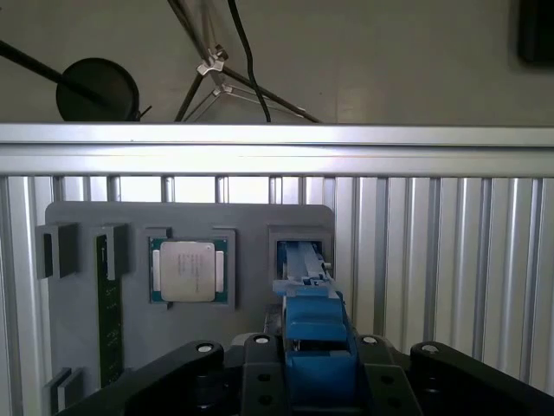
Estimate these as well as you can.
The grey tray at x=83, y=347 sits 9 in from the camera.
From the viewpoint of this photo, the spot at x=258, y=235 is 10 in away.
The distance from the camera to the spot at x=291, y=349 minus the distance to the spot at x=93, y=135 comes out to -5 in.
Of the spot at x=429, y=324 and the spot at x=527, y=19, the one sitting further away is the spot at x=527, y=19.
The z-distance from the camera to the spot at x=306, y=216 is 10 in.
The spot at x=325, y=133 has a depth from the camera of 10 in.
